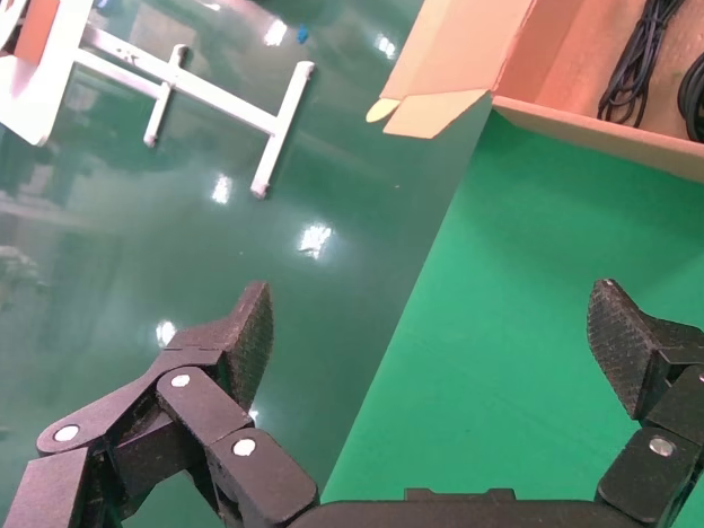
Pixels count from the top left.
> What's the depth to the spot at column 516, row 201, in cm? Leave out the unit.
37.4
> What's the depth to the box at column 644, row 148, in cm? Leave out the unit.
28.1
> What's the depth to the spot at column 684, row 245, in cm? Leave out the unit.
28.7
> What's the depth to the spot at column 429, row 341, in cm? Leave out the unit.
41.0
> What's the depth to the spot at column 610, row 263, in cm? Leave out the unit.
31.6
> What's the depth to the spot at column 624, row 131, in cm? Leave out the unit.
27.9
